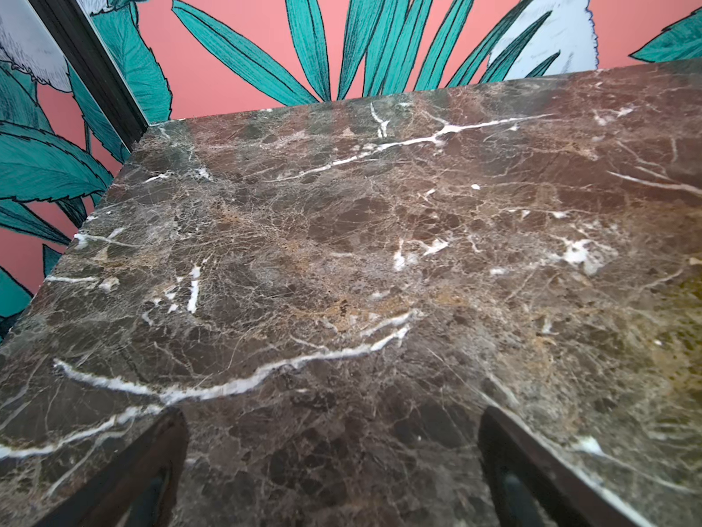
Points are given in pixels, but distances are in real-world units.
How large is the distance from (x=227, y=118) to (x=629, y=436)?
1.409 feet

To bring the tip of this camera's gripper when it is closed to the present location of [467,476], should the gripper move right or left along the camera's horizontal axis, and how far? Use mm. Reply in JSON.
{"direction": "right", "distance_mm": 56}

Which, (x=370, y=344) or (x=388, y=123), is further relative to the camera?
(x=388, y=123)

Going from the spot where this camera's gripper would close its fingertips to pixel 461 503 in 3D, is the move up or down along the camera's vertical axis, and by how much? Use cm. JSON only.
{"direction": "down", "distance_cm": 4.4}

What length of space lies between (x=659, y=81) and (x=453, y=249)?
33.4 cm

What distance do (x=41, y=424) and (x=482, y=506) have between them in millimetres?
228

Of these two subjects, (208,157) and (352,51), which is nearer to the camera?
(208,157)

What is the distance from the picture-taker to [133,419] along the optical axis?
0.504ft

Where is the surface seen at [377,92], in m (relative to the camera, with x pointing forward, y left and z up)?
(0.383, -0.034, 0.208)

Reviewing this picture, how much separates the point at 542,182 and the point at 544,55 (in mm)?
235

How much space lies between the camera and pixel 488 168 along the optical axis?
259 mm

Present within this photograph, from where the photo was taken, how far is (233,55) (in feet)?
1.117

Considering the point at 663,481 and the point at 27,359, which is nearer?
the point at 663,481

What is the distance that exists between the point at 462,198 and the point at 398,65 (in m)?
0.222

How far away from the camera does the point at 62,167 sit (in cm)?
29.8

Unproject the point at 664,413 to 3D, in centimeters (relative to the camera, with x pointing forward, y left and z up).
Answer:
(14.3, -14.2, -6.3)

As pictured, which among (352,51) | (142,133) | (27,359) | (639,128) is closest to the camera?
(27,359)

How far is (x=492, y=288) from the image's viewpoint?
0.615 feet

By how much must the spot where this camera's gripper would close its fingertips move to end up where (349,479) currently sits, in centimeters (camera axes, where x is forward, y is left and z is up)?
(3.9, -0.5, -4.1)

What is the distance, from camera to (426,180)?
0.839 feet

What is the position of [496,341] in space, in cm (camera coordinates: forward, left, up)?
(16.7, -7.9, -4.0)

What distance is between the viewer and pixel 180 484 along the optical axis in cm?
13.5

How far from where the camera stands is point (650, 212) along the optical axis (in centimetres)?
21.6

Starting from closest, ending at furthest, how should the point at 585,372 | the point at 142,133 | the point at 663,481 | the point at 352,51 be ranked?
the point at 663,481
the point at 585,372
the point at 352,51
the point at 142,133

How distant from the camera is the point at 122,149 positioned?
1.232ft

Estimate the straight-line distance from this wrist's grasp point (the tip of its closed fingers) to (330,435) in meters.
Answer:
0.057

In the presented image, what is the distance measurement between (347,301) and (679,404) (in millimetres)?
163
